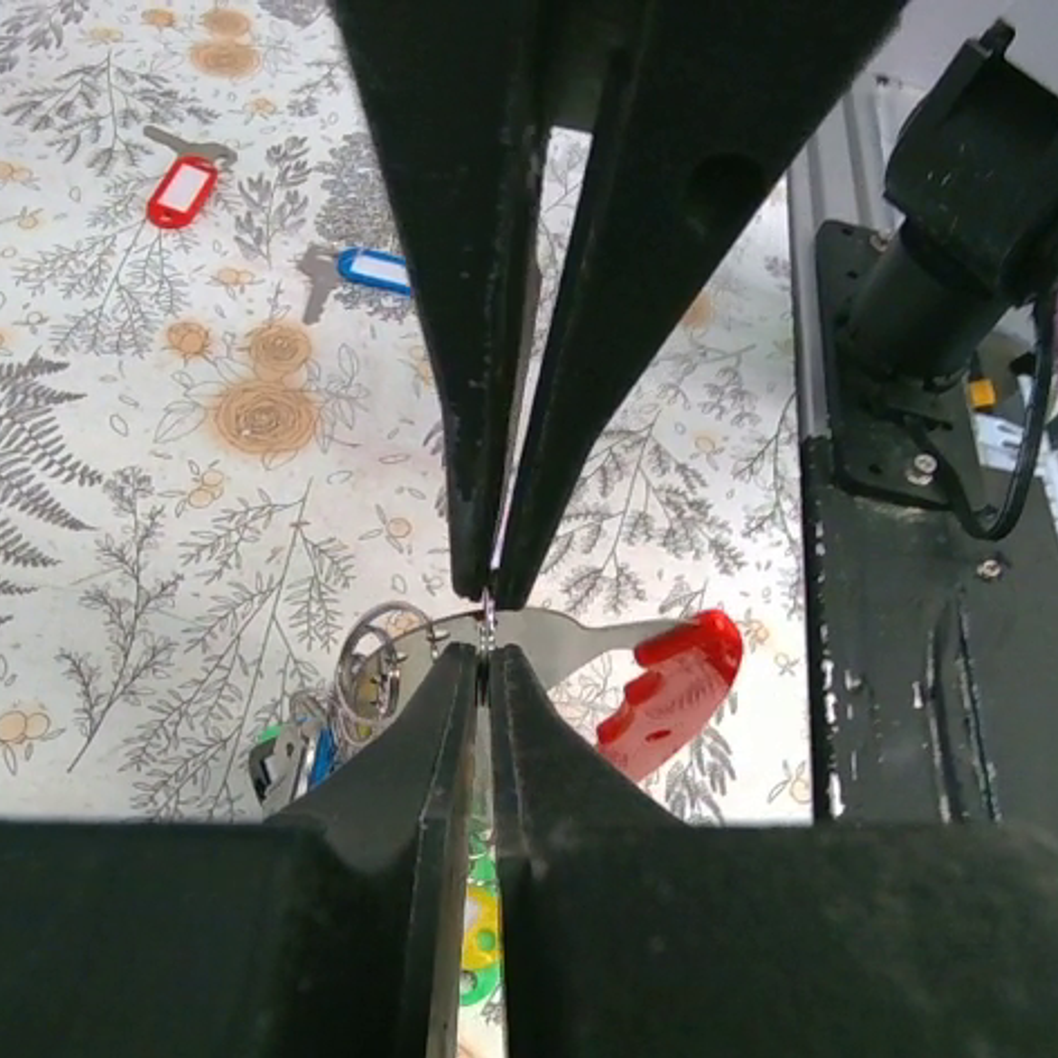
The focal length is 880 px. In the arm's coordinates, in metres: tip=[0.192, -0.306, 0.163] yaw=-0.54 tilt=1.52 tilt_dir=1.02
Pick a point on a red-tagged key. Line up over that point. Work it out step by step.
Red-tagged key: at (189, 180)
Spot straight below the gripper: (478, 658)
Offset right in the image ≈ -0.130 m
Offset up in the image ≈ 0.331 m
Image right, in the arm's axes = (cos(yaw), sin(yaw)) = (cos(-0.54), sin(-0.54)) = (0.858, -0.514)
Image up, in the arm's axes = (-sin(yaw), cos(yaw)) = (0.514, 0.858)
Move = offset right · image right + offset up · image up = -0.130 · (0.858, -0.514) + 0.331 · (0.514, 0.858) = (0.059, 0.351) m
New position = tip + move = (0.192, -0.306) + (0.059, 0.351) = (0.251, 0.045) m
Length of the move = √(0.059² + 0.351²) = 0.356 m
Lined up to begin with (within 0.02 m)? 0.356 ≥ 0.02, so no
